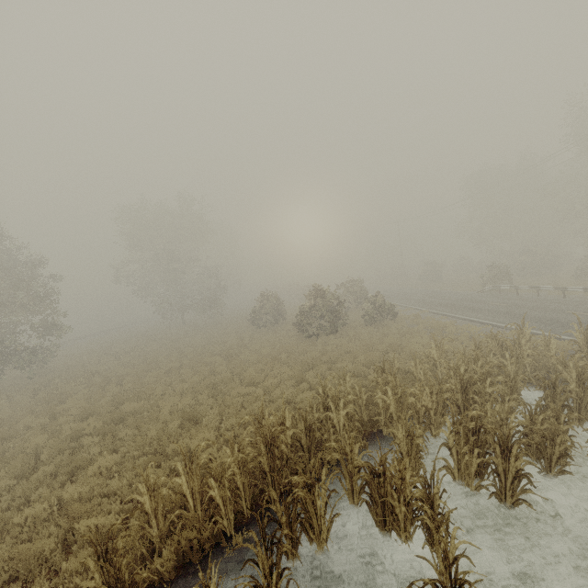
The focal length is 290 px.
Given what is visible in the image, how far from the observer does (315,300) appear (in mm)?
19969

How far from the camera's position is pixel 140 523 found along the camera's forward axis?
224 inches

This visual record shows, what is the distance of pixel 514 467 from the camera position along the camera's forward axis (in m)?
5.39

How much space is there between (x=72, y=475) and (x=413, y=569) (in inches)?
383

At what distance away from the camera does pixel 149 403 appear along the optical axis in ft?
43.1

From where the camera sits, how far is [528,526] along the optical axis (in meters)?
5.45

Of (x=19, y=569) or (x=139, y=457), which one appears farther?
(x=139, y=457)

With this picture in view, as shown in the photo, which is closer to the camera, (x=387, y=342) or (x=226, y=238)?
(x=387, y=342)

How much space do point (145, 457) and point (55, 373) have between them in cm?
2036

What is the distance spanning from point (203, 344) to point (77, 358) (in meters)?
12.9

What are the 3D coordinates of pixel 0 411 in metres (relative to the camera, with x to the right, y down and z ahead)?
(-15.77, 6.29, 15.80)

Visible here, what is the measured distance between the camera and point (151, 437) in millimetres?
10188

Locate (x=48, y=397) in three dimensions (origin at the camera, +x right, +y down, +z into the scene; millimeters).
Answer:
(-13212, 5556, 15805)

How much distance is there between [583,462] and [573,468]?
353 mm

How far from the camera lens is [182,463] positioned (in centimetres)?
820

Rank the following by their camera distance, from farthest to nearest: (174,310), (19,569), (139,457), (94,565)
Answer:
(174,310) → (139,457) → (19,569) → (94,565)

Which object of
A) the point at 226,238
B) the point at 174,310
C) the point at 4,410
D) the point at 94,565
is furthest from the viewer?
the point at 226,238

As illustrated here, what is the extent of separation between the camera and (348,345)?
1672 cm

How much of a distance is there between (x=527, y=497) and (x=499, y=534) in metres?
1.24

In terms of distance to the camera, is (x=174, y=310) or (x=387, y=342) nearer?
(x=387, y=342)
